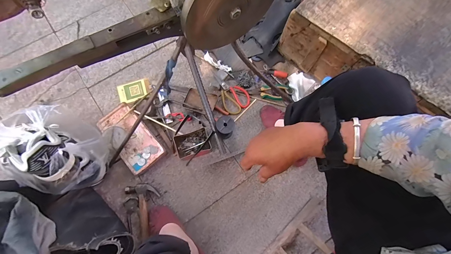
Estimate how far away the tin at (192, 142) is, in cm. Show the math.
Edges: (177, 151), (210, 141)
True size ≈ 12.0 cm
Size in the image = sqrt((210 - 177)^2 + (151 - 141)^2) = 34 px
Focal length ≈ 210 px
Distance from the camera = focal length * true size / size in the image = 210 * 12.0 / 34 = 74.1 cm
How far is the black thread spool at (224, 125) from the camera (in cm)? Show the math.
Edges: (225, 115), (225, 139)
True size ≈ 8.0 cm
Size in the image = 139 - 115 = 24 px
Distance from the camera = focal length * true size / size in the image = 210 * 8.0 / 24 = 70.0 cm
